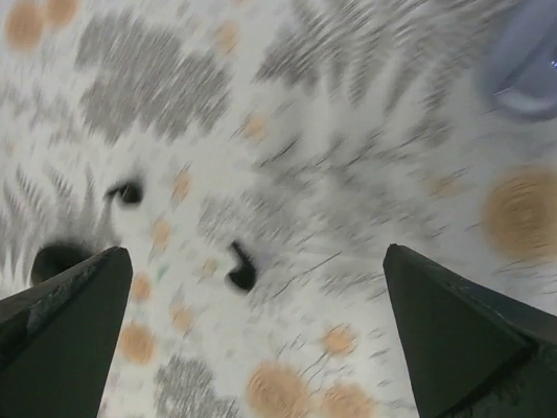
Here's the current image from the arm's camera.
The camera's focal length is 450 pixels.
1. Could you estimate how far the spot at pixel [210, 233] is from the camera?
11.2 inches
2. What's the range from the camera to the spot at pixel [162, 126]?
11.5 inches
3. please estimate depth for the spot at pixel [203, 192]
11.2 inches
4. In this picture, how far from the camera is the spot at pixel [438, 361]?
4.3 inches
